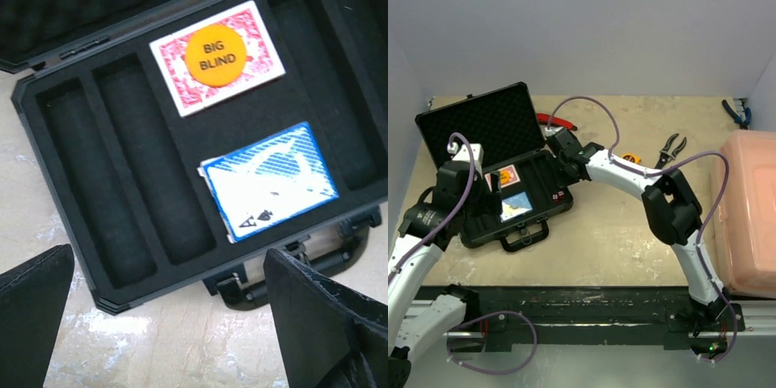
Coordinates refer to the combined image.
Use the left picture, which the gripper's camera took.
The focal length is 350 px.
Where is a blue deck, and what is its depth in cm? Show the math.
Location: (268, 180)
Opposite edges: (216, 203), (321, 157)
Span in pixels = √((321 − 216)² + (203 − 157)²) = 115 px
True span ≈ 9.1 cm
Distance = focal length × true span / span in pixels = 350 × 9.1 / 115 = 27.7 cm
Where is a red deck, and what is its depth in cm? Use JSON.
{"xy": [186, 81], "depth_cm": 28.0}
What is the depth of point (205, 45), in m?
0.28
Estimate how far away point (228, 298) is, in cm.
30.8
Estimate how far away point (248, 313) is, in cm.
33.6
